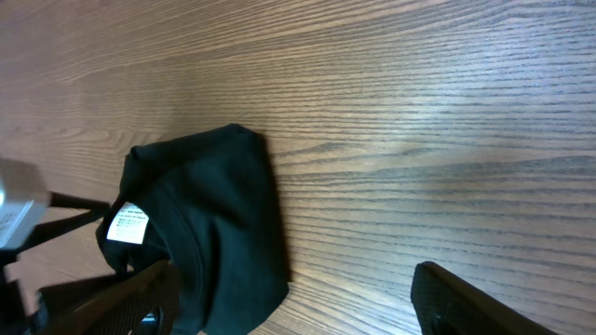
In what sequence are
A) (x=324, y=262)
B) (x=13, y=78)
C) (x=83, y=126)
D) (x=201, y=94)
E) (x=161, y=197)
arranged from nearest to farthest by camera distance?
1. (x=161, y=197)
2. (x=324, y=262)
3. (x=201, y=94)
4. (x=83, y=126)
5. (x=13, y=78)

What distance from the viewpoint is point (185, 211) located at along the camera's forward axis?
244 mm

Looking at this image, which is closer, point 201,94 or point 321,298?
point 321,298

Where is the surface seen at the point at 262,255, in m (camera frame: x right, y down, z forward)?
(-0.029, 0.079, 0.266)

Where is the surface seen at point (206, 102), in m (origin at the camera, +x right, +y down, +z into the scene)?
(-0.097, -0.069, 0.330)

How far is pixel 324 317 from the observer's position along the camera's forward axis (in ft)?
0.924

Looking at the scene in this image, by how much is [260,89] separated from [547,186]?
0.762ft

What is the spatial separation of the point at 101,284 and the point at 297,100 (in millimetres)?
208

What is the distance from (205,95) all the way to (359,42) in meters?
0.178

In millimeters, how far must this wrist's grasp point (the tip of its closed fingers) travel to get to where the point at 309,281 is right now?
206

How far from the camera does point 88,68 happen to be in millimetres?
458

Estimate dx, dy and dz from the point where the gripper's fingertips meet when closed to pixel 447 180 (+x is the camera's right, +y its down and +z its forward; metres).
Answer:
(0.108, -0.025, 0.118)

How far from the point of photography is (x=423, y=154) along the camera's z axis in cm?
21.9

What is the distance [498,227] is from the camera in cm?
19.9

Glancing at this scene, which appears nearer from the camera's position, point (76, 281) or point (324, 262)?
point (76, 281)

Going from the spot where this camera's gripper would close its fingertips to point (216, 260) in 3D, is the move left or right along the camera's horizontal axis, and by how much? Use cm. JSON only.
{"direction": "left", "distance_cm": 6.6}

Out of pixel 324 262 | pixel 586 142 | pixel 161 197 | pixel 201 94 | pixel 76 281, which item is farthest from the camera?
pixel 201 94

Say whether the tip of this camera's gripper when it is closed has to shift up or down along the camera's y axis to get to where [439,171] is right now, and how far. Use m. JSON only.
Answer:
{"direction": "up", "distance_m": 0.031}

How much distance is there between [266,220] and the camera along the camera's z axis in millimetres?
276

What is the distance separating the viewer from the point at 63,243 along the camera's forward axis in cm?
58.8

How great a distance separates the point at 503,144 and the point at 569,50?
0.199 feet

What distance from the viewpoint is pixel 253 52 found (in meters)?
0.288

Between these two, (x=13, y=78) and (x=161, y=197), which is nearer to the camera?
(x=161, y=197)

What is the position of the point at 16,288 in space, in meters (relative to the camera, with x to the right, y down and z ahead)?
(-0.208, 0.091, 0.223)

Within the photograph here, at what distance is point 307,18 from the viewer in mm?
254

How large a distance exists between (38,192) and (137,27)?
0.279 m

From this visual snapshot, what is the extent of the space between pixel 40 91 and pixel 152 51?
359 mm
